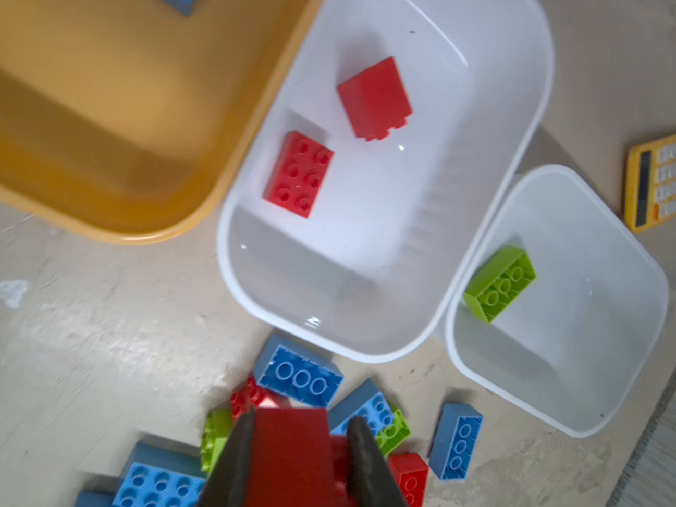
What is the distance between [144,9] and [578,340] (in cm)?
48.4

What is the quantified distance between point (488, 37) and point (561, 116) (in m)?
0.139

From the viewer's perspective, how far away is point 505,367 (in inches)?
15.20

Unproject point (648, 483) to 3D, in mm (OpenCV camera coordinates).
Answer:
(436, 303, 556)

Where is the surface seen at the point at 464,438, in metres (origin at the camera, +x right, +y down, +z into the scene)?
(0.120, 0.167, 0.360)

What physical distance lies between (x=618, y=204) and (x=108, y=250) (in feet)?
1.624

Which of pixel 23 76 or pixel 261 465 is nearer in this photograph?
pixel 261 465

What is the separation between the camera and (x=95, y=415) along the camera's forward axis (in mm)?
233

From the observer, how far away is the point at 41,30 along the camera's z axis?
6.86 inches

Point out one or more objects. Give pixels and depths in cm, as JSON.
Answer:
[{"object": "red lego", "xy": [290, 477], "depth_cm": 7.5}]

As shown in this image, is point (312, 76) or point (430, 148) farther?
point (430, 148)

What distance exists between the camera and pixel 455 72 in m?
0.288

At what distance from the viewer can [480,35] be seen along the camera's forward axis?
0.858ft

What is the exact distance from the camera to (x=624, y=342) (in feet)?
1.250

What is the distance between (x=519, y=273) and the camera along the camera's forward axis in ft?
1.102

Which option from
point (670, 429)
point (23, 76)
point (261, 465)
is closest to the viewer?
point (261, 465)

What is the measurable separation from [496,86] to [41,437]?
400mm

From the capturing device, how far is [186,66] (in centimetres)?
20.7
